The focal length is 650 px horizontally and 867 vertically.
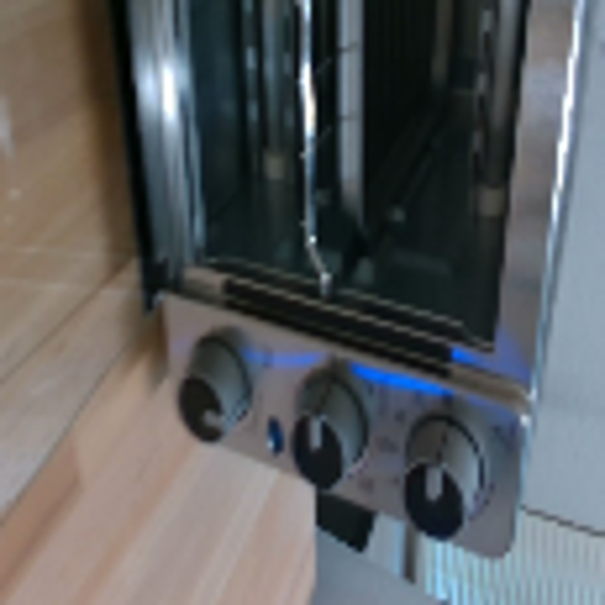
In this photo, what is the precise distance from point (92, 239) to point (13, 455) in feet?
0.283

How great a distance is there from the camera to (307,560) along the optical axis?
68.8 cm

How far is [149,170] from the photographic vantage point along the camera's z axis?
33.4 centimetres

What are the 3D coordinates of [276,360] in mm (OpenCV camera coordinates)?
(-14, 23, 339)

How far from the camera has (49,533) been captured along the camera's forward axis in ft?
1.074

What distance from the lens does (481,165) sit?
1.200ft

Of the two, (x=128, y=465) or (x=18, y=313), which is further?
(x=128, y=465)

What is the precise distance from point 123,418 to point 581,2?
0.276 meters

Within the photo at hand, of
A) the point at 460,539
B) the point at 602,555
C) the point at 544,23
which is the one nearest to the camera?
the point at 544,23

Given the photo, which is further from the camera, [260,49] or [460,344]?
[260,49]

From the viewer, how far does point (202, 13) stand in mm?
357

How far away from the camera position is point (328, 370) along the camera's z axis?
0.327 m

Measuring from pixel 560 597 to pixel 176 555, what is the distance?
0.798 metres

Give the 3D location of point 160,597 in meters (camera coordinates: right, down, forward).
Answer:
(-0.093, 0.145, 0.429)

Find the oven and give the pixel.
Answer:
(360, 202)

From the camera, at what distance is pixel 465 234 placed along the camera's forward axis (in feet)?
1.197

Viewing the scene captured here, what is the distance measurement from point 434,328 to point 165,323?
0.488ft

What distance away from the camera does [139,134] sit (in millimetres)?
330
